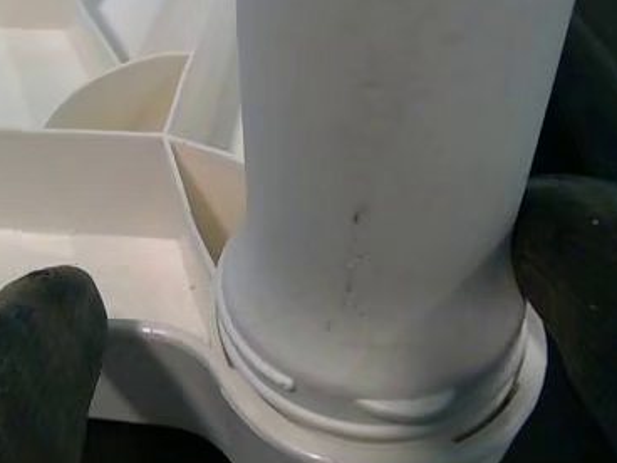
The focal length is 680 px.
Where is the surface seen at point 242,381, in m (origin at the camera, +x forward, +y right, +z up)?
(0.098, -0.010, -0.021)

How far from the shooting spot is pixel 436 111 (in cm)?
6.9

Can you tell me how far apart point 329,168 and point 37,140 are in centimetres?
8.4

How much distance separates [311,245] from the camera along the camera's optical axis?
0.082 metres

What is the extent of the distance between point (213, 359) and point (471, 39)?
6.0cm

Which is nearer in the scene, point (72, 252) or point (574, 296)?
point (574, 296)

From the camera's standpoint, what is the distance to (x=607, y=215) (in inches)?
3.29

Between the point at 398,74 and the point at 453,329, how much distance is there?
0.039 meters

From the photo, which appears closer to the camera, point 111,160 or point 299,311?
point 299,311

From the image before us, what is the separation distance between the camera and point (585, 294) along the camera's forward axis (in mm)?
79

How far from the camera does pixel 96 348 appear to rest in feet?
0.277

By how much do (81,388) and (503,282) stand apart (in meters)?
0.055

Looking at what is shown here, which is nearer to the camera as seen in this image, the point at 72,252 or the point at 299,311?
the point at 299,311

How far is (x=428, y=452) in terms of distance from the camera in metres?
0.097

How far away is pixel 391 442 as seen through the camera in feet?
0.312

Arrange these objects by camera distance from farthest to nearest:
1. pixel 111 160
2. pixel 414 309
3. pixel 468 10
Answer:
pixel 111 160
pixel 414 309
pixel 468 10

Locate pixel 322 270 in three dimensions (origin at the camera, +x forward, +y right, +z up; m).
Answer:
(0.084, 0.002, -0.005)

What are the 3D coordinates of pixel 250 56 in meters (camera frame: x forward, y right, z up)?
(0.073, -0.006, 0.019)

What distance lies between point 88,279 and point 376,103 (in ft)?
0.161

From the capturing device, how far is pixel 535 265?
86 millimetres

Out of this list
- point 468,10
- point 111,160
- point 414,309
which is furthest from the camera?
point 111,160

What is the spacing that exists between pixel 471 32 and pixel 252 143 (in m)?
0.028

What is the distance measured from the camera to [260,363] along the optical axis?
95 mm
